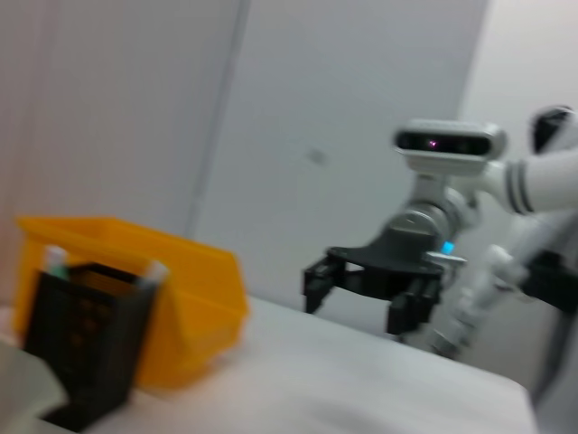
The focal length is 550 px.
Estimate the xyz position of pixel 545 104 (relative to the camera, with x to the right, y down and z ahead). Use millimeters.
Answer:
(1131, -495, 2393)

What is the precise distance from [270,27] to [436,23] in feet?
0.90

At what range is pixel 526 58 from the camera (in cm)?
239.8

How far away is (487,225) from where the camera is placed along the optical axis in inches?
98.61

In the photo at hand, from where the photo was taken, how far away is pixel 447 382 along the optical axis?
28.57 inches

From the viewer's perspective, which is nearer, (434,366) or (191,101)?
(434,366)

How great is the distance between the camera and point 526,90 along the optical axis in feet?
7.91

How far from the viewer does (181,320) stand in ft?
1.61

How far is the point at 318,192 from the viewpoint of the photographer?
36.49 inches

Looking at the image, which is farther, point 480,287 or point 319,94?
point 480,287

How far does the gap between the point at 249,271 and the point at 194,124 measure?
0.27m

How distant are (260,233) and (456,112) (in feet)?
1.24

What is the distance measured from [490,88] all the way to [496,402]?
80.45 inches

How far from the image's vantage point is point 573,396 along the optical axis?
1.90 meters

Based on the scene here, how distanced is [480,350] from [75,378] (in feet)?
8.07

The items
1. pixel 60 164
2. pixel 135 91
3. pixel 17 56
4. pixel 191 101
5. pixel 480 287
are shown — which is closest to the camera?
pixel 17 56

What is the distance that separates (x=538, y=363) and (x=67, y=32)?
2015 millimetres

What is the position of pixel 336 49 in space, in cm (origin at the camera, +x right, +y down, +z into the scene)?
(8.8, -28.1, 91.4)

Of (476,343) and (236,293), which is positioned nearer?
(236,293)

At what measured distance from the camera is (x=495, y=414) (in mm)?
652

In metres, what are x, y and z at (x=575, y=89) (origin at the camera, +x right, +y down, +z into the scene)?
(1.238, -0.552, 2.351)

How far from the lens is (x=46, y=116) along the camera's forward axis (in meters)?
0.63

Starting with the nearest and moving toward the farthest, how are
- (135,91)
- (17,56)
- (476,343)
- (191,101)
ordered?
(17,56)
(135,91)
(191,101)
(476,343)
